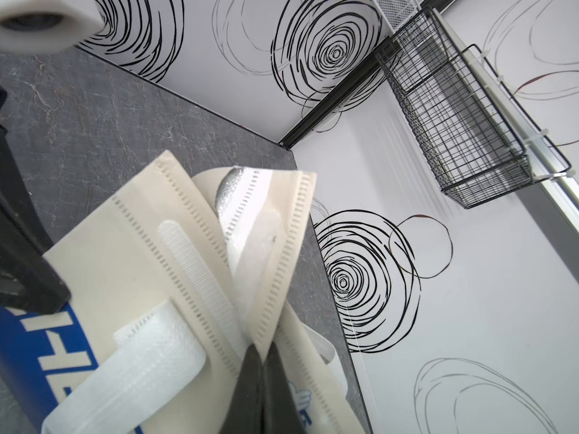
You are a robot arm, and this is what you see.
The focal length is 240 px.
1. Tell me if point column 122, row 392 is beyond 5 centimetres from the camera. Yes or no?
yes
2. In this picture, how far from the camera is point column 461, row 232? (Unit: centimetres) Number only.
50.3
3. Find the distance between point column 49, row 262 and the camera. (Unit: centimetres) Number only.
10.0
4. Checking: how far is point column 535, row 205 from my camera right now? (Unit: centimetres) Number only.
43.7
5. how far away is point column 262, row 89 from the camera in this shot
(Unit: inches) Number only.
24.2
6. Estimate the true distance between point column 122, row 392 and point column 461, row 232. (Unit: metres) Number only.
0.568
